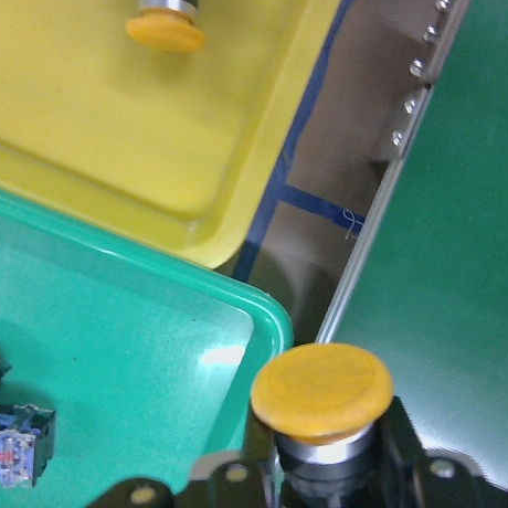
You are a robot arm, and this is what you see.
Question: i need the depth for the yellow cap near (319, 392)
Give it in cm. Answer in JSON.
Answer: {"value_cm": 13.8}

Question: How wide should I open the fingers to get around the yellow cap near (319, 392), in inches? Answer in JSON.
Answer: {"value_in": 1.5}

